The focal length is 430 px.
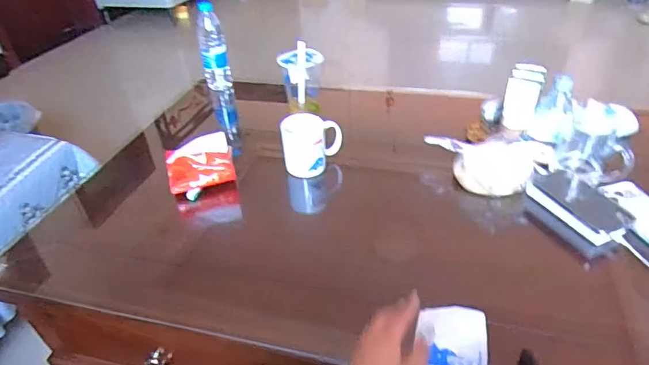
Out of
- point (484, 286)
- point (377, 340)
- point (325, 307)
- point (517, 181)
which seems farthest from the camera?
point (325, 307)

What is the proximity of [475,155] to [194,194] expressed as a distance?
1.735 feet

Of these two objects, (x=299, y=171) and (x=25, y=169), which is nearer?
(x=299, y=171)

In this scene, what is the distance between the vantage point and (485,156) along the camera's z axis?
78.3cm

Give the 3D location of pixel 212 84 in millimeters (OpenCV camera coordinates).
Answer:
(-306, -268, 1166)

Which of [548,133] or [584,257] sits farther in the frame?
[548,133]

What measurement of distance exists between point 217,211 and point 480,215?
516 mm

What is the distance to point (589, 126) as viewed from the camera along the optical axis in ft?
2.895

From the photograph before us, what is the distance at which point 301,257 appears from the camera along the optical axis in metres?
2.101

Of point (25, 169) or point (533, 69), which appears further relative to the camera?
point (25, 169)

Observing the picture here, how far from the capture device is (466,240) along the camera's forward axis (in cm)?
105.9

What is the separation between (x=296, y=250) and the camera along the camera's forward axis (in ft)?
6.835

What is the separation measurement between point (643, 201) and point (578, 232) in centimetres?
13.3

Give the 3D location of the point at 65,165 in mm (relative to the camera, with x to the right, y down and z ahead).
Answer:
(-753, -49, 1243)

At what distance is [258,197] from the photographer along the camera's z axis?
201.4 cm

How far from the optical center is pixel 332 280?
1947mm

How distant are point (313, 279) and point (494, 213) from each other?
140.1 cm

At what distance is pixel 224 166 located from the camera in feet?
2.676

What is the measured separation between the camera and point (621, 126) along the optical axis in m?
0.865

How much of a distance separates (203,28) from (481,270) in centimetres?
91.7

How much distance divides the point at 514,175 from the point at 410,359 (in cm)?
46.7

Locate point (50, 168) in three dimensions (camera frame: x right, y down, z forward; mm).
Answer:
(-765, -38, 1191)

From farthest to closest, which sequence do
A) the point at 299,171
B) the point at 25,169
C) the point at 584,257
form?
the point at 25,169
the point at 299,171
the point at 584,257
